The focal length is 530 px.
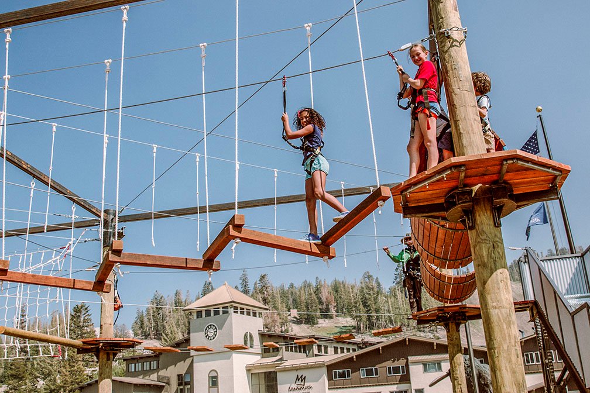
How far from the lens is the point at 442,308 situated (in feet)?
37.3

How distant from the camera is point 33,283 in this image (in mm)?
8672

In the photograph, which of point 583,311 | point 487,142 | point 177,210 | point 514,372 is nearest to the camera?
point 514,372

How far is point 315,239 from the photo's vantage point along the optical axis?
6.25 m

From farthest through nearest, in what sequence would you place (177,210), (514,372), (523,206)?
(177,210), (523,206), (514,372)

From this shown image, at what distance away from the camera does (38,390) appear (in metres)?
45.6

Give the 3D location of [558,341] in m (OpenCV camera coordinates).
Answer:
(4.73, 2.61, 9.48)

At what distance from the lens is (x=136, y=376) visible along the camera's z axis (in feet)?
122

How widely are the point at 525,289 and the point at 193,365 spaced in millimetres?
26045

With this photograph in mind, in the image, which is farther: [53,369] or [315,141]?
[53,369]

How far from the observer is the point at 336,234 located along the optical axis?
19.9ft

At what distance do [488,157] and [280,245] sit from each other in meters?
2.44

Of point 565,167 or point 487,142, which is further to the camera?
point 487,142

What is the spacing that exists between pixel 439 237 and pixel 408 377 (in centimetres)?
2215

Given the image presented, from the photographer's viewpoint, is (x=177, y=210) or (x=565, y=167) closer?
(x=565, y=167)

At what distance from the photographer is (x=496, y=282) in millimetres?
4422

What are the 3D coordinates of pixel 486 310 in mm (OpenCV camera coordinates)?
(1592, 951, 4379)

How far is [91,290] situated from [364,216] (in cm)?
565

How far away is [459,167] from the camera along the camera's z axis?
14.4 ft

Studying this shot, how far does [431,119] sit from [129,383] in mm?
32661

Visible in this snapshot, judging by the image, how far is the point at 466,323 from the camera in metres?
12.7

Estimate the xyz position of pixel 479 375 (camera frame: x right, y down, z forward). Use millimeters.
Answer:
(7404, 7192, 21203)

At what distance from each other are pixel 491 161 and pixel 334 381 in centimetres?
2686
